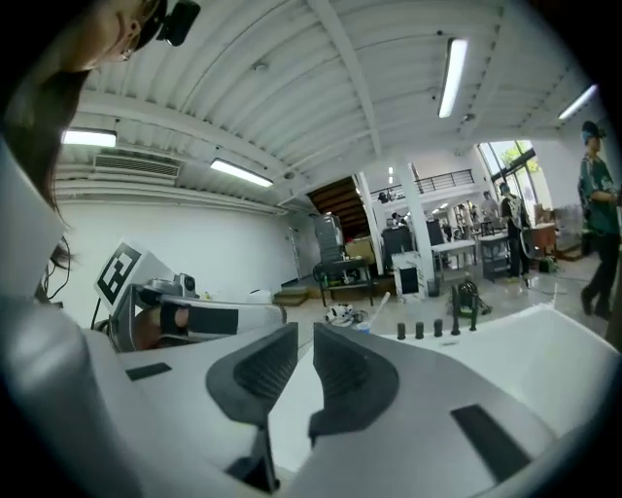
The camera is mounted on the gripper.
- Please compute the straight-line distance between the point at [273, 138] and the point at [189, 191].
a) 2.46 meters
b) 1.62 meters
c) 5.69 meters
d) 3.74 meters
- b
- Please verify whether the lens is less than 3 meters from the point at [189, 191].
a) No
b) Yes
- b
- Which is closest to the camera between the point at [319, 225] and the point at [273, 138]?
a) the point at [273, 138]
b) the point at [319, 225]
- a
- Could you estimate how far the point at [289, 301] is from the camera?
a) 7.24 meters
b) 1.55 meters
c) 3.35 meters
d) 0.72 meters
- c
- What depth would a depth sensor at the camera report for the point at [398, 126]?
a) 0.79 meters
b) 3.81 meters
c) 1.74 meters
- c
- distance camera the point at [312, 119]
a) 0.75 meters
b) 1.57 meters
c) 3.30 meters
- b
